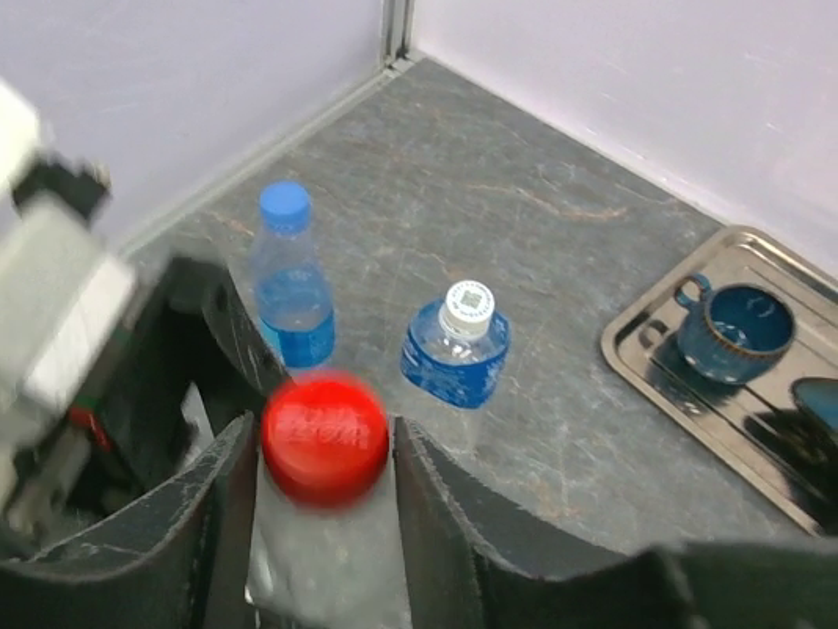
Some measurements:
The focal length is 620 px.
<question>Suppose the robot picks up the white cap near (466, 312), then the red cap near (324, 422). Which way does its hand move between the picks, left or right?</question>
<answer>left</answer>
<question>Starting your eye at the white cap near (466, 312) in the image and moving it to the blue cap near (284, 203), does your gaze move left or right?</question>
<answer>left</answer>
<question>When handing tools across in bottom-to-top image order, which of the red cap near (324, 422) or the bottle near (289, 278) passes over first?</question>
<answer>the red cap</answer>
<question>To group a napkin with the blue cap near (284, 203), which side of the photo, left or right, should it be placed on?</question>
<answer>left</answer>
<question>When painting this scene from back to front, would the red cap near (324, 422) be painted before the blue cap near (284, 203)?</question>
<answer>no</answer>
